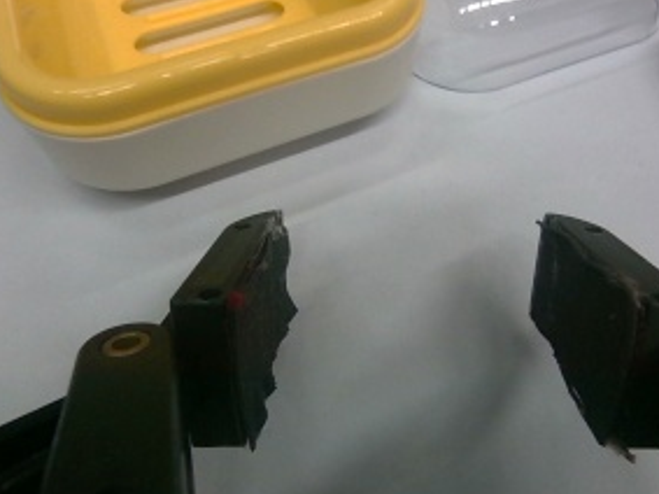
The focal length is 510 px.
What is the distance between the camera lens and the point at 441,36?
15.3 centimetres

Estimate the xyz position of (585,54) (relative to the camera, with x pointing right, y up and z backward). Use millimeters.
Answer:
(79, 59, -148)

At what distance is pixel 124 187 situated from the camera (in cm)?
11.6

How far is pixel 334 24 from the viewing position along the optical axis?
0.333 feet

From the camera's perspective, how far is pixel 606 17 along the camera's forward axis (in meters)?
0.156

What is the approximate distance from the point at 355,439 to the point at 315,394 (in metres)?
0.012

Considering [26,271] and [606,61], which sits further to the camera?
[606,61]

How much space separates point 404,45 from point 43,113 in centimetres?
7.3

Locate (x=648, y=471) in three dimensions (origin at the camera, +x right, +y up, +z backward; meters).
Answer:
(0.063, -0.045, -0.096)

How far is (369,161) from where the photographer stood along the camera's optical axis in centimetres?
13.3

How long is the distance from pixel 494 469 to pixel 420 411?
18 mm

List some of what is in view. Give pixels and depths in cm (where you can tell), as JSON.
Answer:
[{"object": "yellow soap dish", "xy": [187, 52], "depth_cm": 9.9}, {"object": "clear plastic lid", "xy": [534, 8]}]

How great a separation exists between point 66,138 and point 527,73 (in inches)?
4.82

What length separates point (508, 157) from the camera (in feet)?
0.433

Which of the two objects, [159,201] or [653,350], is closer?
[653,350]

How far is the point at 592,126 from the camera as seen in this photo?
13.6 centimetres

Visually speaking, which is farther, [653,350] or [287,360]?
[287,360]

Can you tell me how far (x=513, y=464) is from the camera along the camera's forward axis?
98 millimetres
